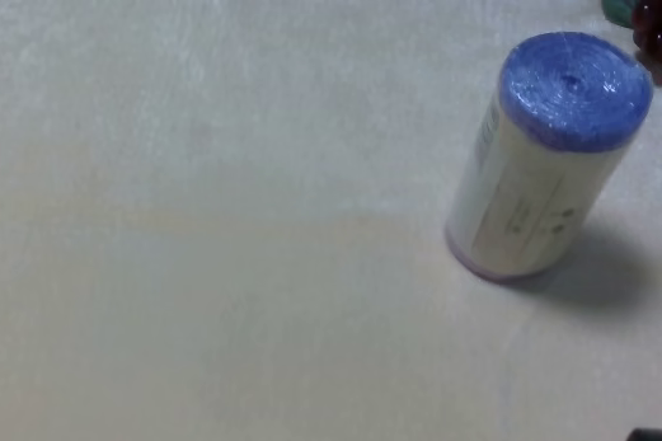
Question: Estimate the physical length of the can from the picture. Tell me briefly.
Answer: Around 126 mm, longest side.

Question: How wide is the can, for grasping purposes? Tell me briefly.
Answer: 60 mm or so.

